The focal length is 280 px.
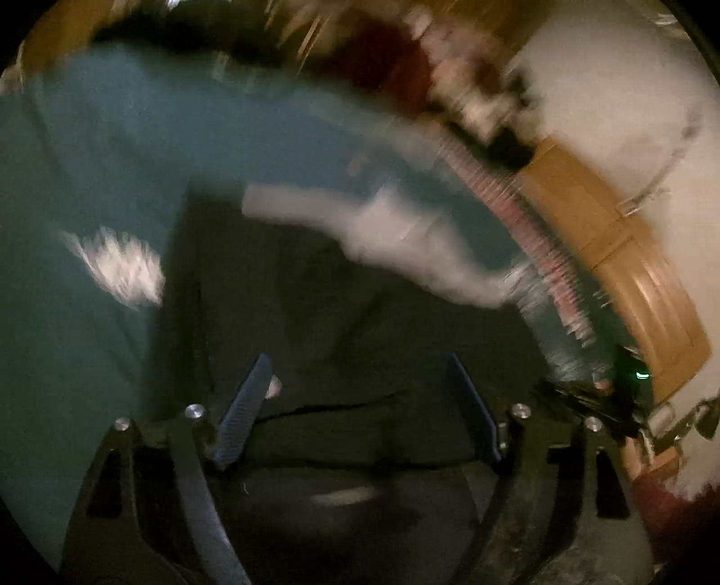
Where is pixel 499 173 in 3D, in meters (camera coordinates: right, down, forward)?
(0.616, -0.488, 0.989)

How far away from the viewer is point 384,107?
0.844 m

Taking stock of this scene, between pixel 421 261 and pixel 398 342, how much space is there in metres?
0.125

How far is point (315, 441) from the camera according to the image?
0.443 ft

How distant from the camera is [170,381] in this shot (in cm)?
10.8

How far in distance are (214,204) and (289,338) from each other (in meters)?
0.120

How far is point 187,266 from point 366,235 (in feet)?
0.584

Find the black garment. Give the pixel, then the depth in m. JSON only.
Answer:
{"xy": [315, 315], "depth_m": 0.185}

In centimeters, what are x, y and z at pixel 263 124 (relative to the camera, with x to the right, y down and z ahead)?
(-12.2, -21.9, 30.9)

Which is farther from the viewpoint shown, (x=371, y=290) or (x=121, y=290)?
(x=371, y=290)

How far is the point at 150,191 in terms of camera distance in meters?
0.157

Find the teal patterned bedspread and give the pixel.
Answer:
(113, 149)

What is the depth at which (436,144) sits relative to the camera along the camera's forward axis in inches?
32.42

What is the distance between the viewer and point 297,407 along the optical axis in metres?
0.141

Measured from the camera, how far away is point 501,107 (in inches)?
41.94

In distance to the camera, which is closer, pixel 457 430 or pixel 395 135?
pixel 457 430

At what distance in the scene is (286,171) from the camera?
26.8cm

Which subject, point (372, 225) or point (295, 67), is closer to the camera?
point (372, 225)

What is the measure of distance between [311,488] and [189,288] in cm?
13.1
